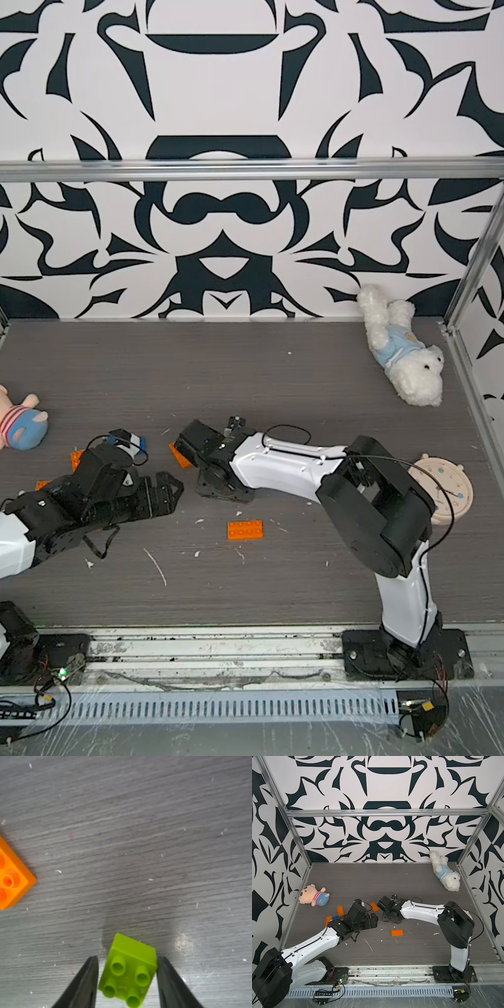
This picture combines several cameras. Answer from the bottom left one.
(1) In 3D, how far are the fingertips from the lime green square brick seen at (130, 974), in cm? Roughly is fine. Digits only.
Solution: 1
